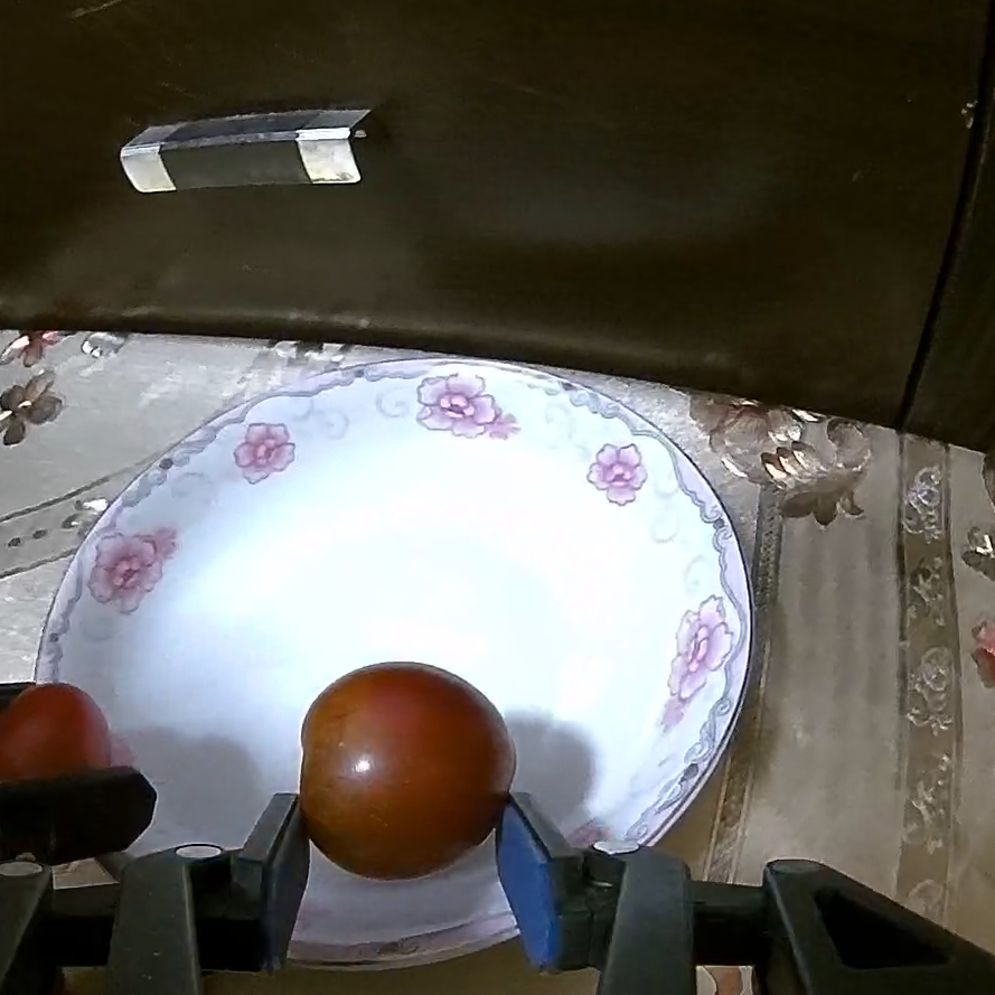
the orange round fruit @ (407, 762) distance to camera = 13.0 cm
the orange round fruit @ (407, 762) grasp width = 3.6 cm
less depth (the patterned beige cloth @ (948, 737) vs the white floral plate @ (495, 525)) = the patterned beige cloth
